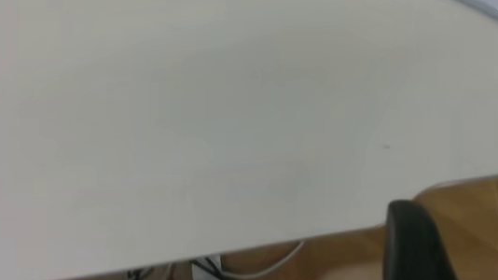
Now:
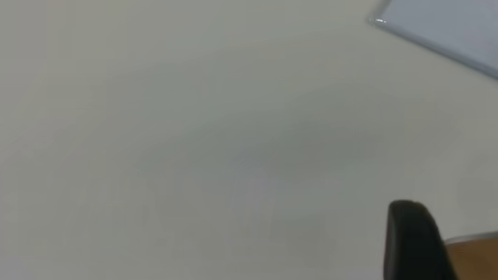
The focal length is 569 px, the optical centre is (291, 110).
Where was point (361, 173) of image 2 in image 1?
[349, 116]
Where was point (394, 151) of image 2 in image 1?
[384, 94]
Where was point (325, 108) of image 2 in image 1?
[312, 48]
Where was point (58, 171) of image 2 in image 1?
[30, 111]
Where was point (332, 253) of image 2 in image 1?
[318, 198]
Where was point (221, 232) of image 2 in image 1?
[204, 177]
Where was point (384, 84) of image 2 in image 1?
[375, 22]
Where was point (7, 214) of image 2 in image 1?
out of view
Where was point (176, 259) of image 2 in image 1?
[158, 204]
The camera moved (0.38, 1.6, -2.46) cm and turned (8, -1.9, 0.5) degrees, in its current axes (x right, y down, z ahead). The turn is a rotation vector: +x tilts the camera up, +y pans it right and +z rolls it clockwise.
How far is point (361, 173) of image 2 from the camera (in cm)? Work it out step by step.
Same point in image 1: (349, 116)
Lens distortion: small
With the camera's turn undone = (349, 116) rotated by (-8, 1.9, -0.5) degrees = (369, 196)
Shift in y = 196 - 173 = 23 px
Pixels from centre = 196 - 110 = 86 px
Depth = (focal length * move down - pixels from centre * move ahead) / shift = (569 * 1.6 - 86 * (-2.46)) / 23 = (910.4 - (-211.56)) / 23 = 1121.96 / 23 = 48.8 cm
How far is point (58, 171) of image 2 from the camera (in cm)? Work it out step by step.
Same point in image 1: (30, 111)
Lens distortion: small
With the camera's turn undone = (30, 111) rotated by (-8, 1.9, -0.5) degrees = (50, 193)
Shift in y = 193 - 171 = 22 px
Pixels from centre = 193 - 110 = 83 px
Depth = (focal length * move down - pixels from centre * move ahead) / shift = (569 * 1.6 - 83 * (-2.46)) / 22 = (910.4 - (-204.18)) / 22 = 1114.58 / 22 = 50.7 cm
